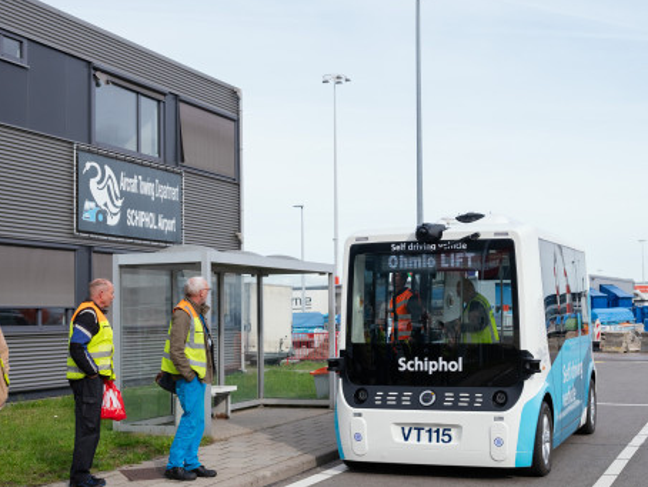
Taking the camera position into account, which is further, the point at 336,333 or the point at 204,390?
the point at 336,333

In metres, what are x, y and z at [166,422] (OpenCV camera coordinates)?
(-1.95, 2.22, 12.34)

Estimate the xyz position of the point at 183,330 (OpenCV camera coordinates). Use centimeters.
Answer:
(-127, 79, 903)

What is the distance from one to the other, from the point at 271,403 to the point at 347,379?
5.73 meters

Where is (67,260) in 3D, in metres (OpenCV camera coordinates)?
(-4.63, 0.32, 18.31)

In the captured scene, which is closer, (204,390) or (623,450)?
(204,390)

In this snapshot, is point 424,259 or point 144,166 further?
point 144,166

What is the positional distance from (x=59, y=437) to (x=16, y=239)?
657 cm

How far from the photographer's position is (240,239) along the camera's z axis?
941 inches

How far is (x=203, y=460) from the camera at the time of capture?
9979mm

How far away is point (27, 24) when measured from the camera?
17.5 m

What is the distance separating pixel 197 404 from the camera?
887 centimetres

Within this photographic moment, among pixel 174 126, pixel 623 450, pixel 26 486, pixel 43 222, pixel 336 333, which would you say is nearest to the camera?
pixel 26 486

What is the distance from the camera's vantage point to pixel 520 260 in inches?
362

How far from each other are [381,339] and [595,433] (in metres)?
4.78

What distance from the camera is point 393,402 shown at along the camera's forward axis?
9.33 metres

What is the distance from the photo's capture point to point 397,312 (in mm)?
9551

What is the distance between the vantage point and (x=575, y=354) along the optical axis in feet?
37.0

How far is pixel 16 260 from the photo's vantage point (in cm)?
1711

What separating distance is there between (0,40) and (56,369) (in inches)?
223

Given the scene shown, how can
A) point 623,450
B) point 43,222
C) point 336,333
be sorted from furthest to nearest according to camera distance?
point 43,222
point 336,333
point 623,450

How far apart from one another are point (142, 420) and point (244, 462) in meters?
2.89

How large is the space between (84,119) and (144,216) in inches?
96.8
